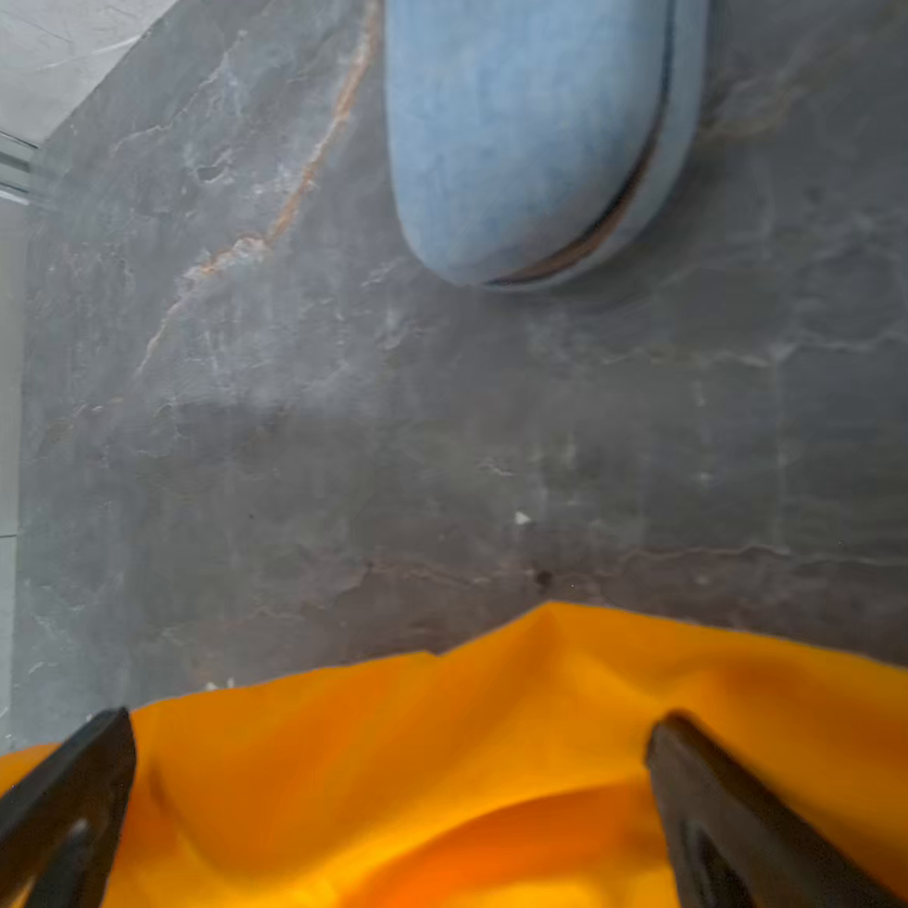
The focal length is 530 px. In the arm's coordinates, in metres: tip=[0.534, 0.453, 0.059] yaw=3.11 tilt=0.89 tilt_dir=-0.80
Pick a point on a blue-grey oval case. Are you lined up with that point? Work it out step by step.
Blue-grey oval case: at (527, 114)
Spot straight below the gripper: (495, 682)
Error right in the picture ≈ 0.029 m
Error up in the picture ≈ 0.100 m
Picture right, in the arm's axes = (cos(yaw), sin(yaw)) = (cos(3.11), sin(3.11)) = (-1.000, 0.032)
Picture up, in the arm's axes = (-sin(yaw), cos(yaw)) = (-0.032, -1.000)
Move = error right × picture right + error up × picture up = 0.029 × (-1.000, 0.032) + 0.100 × (-0.032, -1.000) = (-0.032, -0.099) m
Target = tip + move = (0.534, 0.453) + (-0.032, -0.099) = (0.502, 0.354) m
Distance to move = √((-0.032)² + (-0.099)²) = 0.104 m
Lined up (within 0.02 m)? 0.104 ≥ 0.02, so no
